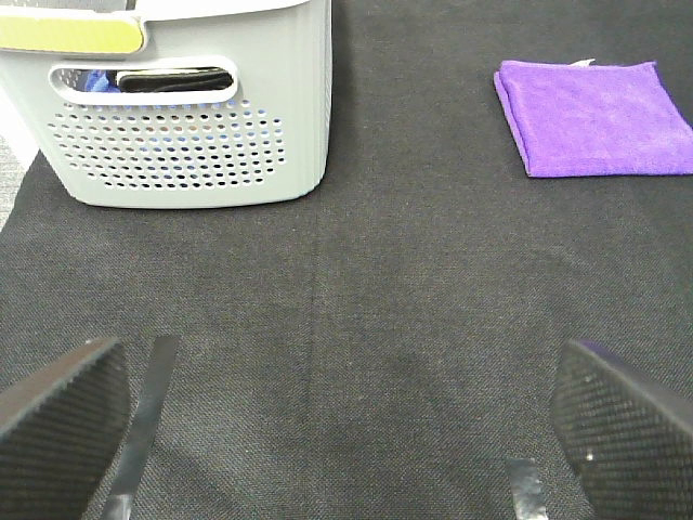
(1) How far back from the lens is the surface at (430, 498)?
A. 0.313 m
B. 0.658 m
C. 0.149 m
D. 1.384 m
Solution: A
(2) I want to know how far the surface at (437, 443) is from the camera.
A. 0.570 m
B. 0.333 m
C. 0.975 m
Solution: B
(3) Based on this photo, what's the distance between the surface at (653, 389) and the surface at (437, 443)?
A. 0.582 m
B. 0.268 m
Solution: B
